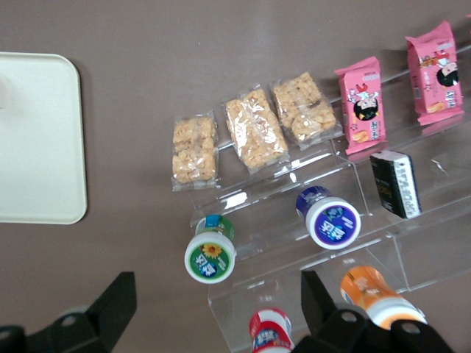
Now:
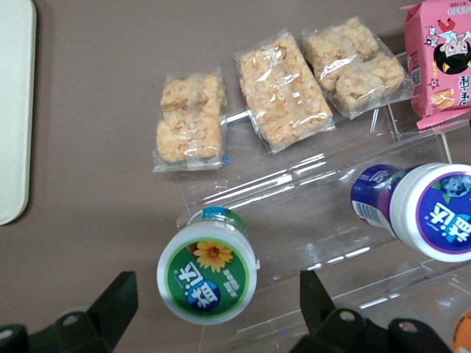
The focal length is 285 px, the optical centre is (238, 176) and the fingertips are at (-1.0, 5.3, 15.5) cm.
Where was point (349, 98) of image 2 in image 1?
[299, 136]
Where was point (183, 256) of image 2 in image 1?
[197, 251]
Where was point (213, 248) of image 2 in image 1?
[212, 247]
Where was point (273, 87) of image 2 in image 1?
[249, 128]
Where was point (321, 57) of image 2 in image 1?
[282, 105]
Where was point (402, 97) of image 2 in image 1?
[335, 134]
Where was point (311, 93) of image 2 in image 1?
[274, 134]
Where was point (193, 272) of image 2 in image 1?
[202, 259]
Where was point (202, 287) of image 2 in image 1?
[207, 266]
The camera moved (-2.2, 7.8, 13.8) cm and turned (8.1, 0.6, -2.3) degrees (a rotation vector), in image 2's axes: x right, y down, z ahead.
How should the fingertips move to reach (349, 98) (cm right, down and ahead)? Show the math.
In image 1: (299, 136)
Lens distortion: small
With the camera's turn undone = (299, 136) rotated by (-8.1, -0.6, 2.3) degrees = (296, 179)
Disparity in y = 179 - 98 = 81 px
Pixels from centre = 179 - 176 = 3 px
Depth = (focal length · move down - pixels from centre · move ahead) / disparity = (285 · 7.8 - 3 · 13.8) / 81 = (2223 - 41.4) / 81 = 2181.6 / 81 = 26.9 cm
Right of the camera = (x - centre x) · depth / focal length = (349 - 238) · 26.9 / 285 = 10.5 cm
Down from the camera = (y - centre y) · depth / focal length = (98 - 176) · 26.9 / 285 = -7.4 cm
From the fingertips = (right, down, depth) - fingertips = (10.5, -7.4, 26.9) - (-1.0, 5.3, 15.5) = (11.5, -12.7, 11.4) cm
Between the fingers? no
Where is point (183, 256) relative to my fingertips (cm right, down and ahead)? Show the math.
In image 1: (197, 251)
Lens distortion: small
With the camera's turn undone = (197, 251) rotated by (-8.1, -0.6, 2.3) degrees = (188, 294)
Disparity in y = 294 - 256 = 38 px
Pixels from centre = 294 - 176 = 118 px
Depth = (focal length · move down - pixels from centre · move ahead) / disparity = (285 · 7.8 - 118 · 13.8) / 38 = (2223 - 1628.4) / 38 = 594.6 / 38 = 15.6 cm
Right of the camera = (x - centre x) · depth / focal length = (183 - 238) · 15.6 / 285 = -3.0 cm
Down from the camera = (y - centre y) · depth / focal length = (256 - 176) · 15.6 / 285 = 4.4 cm
From the fingertips = (right, down, depth) - fingertips = (-3.0, 4.4, 15.6) - (-1.0, 5.3, 15.5) = (-2.0, -0.9, 0.1) cm
Between the fingers? maybe
